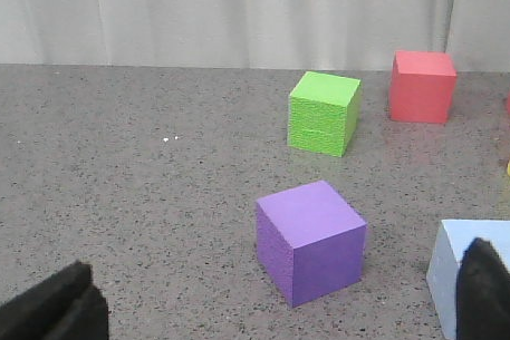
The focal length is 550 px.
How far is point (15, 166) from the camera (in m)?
0.54
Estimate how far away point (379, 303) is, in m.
0.41
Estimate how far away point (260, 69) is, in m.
0.73
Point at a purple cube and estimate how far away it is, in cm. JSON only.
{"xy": [309, 231], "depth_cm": 37.9}
